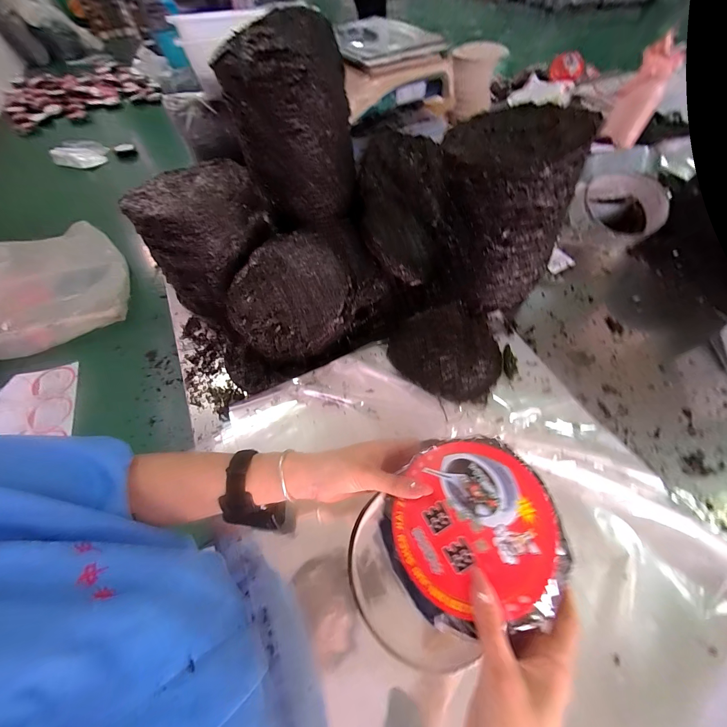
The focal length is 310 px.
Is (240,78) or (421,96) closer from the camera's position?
(240,78)

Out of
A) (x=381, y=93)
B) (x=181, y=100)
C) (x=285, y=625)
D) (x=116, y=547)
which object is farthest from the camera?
(x=181, y=100)

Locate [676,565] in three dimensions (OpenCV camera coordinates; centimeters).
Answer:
(38.8, 25.1, 38.5)

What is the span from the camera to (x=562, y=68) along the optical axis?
1.413 metres

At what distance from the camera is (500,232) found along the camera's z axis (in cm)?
46.9

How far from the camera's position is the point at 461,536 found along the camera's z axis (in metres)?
0.277

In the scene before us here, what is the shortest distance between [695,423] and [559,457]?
258mm

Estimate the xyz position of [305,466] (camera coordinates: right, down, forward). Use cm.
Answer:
(-6.0, 10.8, 32.6)

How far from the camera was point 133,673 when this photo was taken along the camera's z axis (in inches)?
7.32

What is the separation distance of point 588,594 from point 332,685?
18.22 inches

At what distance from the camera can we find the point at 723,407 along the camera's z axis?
50.8cm

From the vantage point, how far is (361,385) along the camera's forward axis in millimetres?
509

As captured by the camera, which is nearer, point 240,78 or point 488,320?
point 240,78

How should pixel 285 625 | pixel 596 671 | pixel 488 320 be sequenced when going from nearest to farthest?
pixel 596 671, pixel 285 625, pixel 488 320

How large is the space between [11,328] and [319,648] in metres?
1.788

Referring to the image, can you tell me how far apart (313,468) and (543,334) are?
1.659ft

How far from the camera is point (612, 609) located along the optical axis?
364 millimetres

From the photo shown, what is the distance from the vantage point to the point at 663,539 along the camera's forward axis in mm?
388

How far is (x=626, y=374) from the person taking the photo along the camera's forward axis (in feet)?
1.767

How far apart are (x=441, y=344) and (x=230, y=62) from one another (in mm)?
547

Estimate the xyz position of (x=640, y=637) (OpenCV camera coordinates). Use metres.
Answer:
(0.317, 0.314, 0.355)

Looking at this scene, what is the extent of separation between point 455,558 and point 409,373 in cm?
28.0
